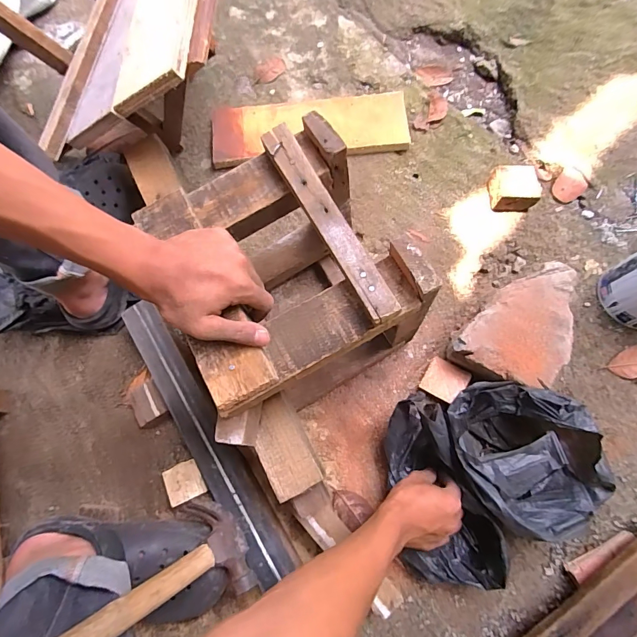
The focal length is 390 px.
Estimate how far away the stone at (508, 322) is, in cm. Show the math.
Opposite edges: (446, 349), (572, 348)
True size: about 18.8 cm
Size in pixels = sqrt((572 - 446)^2 + (349 - 348)^2) = 126 px
Depth = focal length * true size / size in pixels = 390 * 18.8 / 126 = 58.2 cm
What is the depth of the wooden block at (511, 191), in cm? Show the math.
Opposite edges: (486, 188), (542, 188)
True size: about 9.3 cm
Size in pixels = 542 - 486 = 56 px
Depth = focal length * true size / size in pixels = 390 * 9.3 / 56 = 64.8 cm
